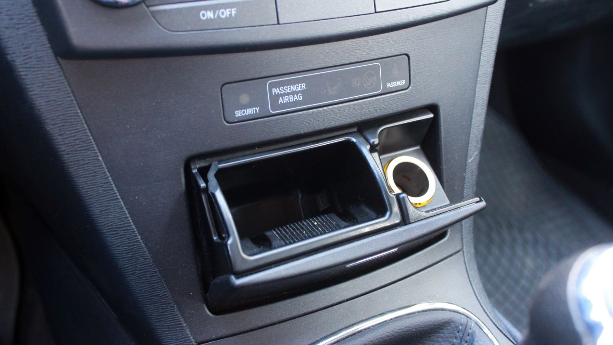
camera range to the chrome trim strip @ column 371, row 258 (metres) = 0.393
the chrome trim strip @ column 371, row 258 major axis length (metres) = 0.028
